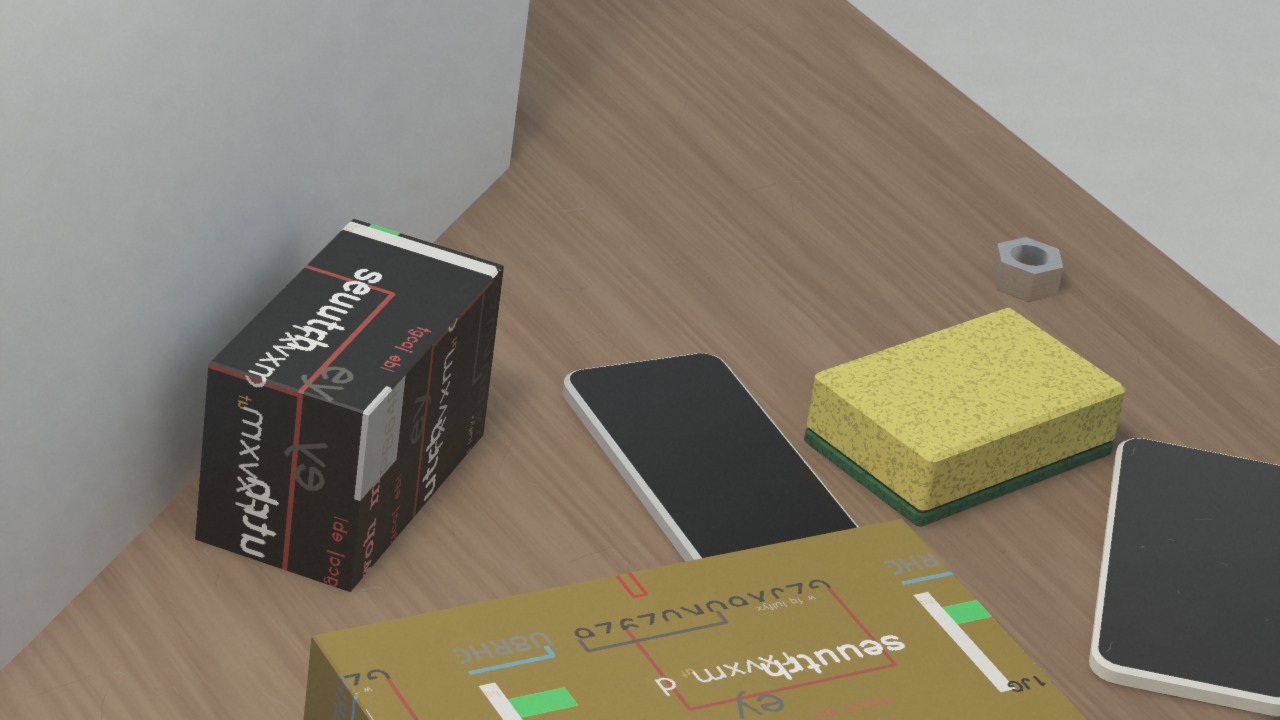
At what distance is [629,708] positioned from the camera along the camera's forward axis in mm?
1192

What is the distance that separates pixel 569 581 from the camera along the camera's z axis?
4.453ft

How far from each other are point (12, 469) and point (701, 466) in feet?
0.949

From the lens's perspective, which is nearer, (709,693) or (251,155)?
(709,693)

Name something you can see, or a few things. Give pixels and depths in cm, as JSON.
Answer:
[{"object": "phone", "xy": [702, 455], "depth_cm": 142.2}, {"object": "sponge", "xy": [963, 415], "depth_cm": 142.4}]

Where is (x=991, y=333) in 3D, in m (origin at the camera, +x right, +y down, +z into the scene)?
(0.135, -0.010, 1.477)

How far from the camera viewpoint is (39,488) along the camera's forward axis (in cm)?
125.8

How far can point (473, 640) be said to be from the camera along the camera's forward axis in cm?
121.2

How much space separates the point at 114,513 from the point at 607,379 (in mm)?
221

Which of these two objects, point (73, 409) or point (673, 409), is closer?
point (73, 409)

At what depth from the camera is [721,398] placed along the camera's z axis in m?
1.457

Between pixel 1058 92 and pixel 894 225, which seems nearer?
pixel 894 225

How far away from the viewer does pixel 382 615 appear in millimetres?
1326

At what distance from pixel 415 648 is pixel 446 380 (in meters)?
0.182

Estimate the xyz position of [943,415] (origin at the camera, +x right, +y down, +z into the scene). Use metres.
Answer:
(0.113, 0.021, 1.422)

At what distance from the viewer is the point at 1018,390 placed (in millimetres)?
1444

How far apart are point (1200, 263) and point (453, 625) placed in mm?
1866

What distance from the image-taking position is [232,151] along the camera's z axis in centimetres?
132.2
